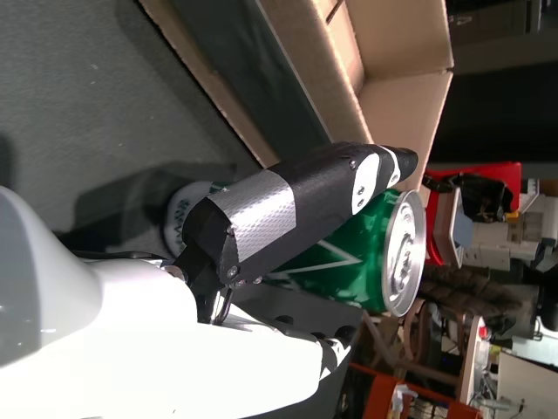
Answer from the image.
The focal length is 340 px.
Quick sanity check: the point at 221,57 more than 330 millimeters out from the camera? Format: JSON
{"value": false}
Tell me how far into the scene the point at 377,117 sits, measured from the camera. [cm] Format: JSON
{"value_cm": 34.2}
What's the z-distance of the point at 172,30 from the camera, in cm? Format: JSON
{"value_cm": 18.0}
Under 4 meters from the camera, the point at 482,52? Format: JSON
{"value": true}
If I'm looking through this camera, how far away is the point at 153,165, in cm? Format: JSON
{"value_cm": 18.9}
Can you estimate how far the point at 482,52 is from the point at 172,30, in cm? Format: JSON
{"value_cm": 298.3}
